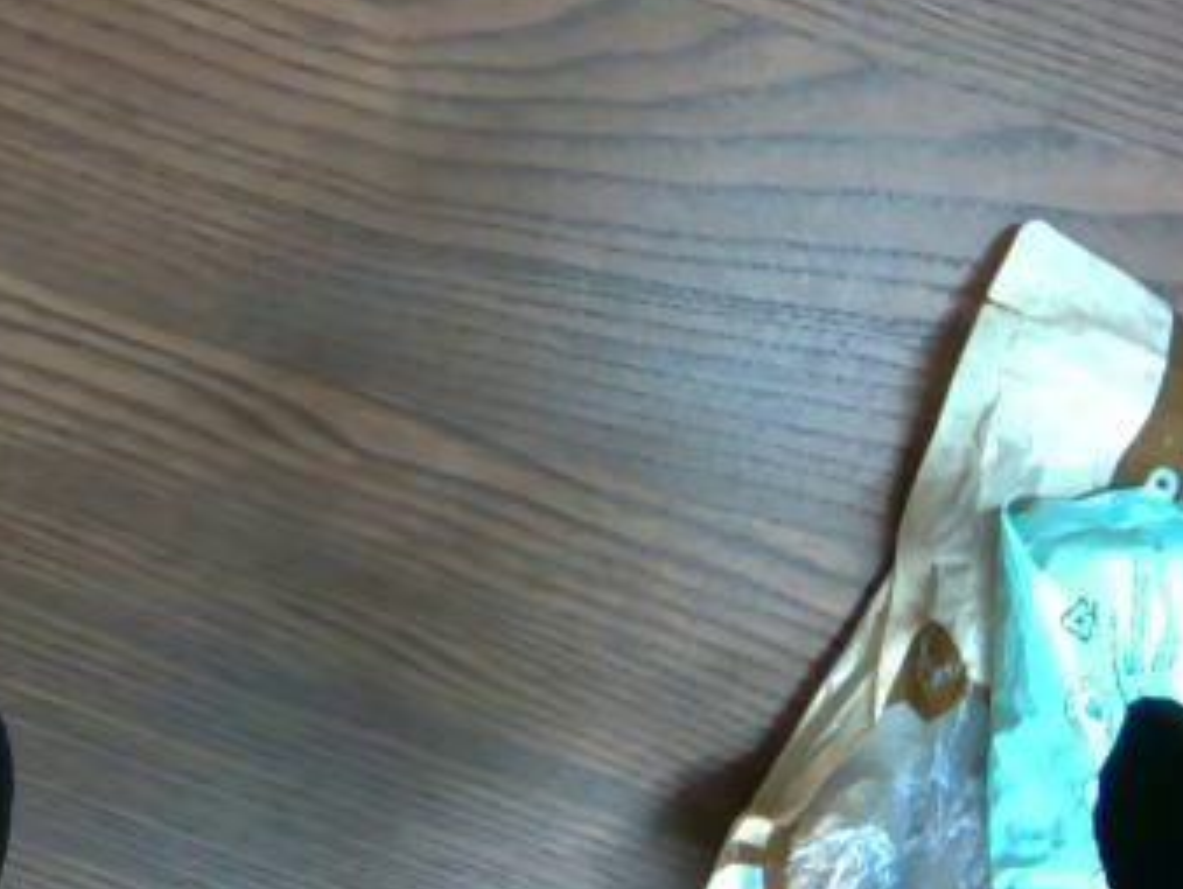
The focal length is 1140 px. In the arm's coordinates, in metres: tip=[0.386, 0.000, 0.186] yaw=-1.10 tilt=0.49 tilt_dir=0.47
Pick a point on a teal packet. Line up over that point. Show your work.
Teal packet: pixel (1153, 593)
Going straight down, the gripper lands at: (527, 510)
Gap right in the picture ≈ 0.132 m
Gap up in the picture ≈ -0.011 m
Picture right, in the arm's axes = (cos(yaw), sin(yaw)) = (cos(-1.10), sin(-1.10)) = (0.454, -0.891)
Picture up, in the arm's axes = (-sin(yaw), cos(yaw)) = (0.891, 0.454)
Move = gap right · picture right + gap up · picture up = 0.132 · (0.454, -0.891) + (-0.011) · (0.891, 0.454) = (0.050, -0.123) m
New position = tip + move = (0.386, 0.000) + (0.050, -0.123) = (0.436, -0.123) m
Length of the move = √(0.050² + (-0.123)²) = 0.133 m
Lined up before the move (within 0.02 m)? 0.133 ≥ 0.02, so no
